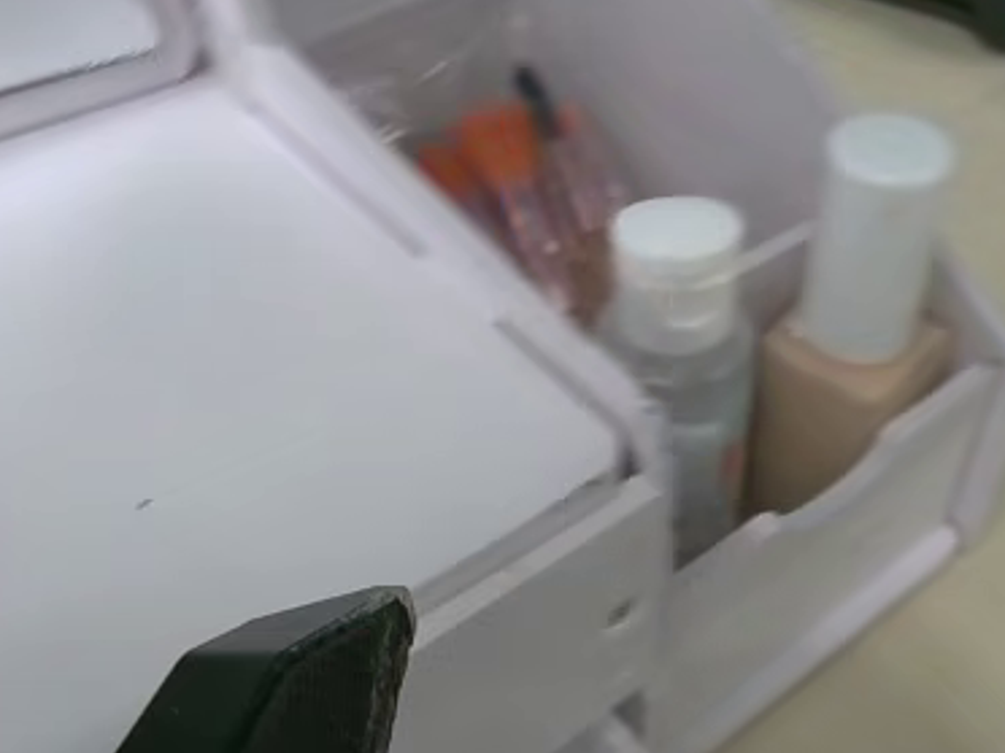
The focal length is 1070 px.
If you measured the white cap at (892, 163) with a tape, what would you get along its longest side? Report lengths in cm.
Around 5.0 cm, longest side.
